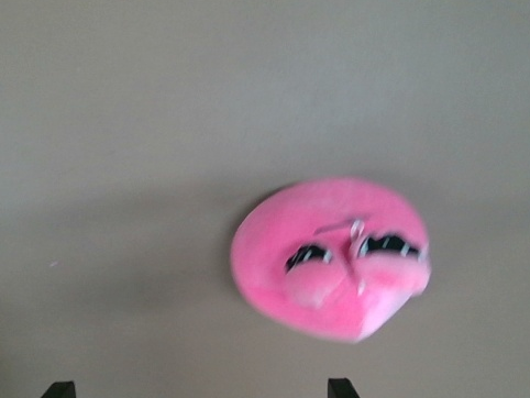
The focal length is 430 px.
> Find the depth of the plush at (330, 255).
The camera is 32.8 cm from the plush at (330, 255).
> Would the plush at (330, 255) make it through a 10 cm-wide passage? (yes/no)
no
